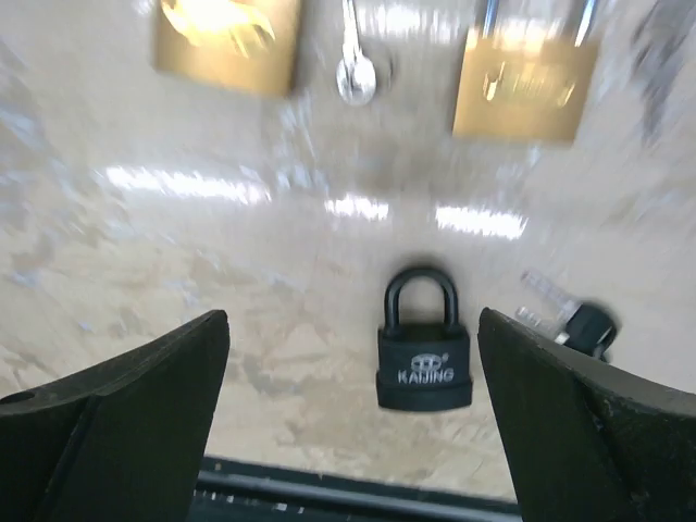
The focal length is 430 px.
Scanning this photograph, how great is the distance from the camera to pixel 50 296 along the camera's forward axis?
0.282m

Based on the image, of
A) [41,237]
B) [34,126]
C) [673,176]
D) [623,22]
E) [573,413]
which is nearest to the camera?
[573,413]

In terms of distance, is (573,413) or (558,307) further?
(558,307)

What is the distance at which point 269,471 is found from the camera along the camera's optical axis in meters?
0.333

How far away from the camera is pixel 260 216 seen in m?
0.242

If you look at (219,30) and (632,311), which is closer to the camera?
(219,30)

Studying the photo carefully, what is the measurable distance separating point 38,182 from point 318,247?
16.8 cm

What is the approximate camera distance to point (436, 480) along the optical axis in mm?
317

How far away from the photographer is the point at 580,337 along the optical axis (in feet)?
0.792

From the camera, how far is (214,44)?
0.632 feet

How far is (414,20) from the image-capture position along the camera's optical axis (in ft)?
0.636

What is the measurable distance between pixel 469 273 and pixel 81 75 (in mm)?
233

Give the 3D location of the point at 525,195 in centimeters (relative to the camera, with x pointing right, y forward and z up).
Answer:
(8.8, 22.2, 3.8)

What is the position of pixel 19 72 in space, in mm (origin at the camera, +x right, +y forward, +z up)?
(-177, 222, 102)

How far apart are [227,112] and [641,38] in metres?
0.196

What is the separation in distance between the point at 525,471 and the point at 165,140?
0.225 metres

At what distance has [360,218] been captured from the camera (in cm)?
23.6
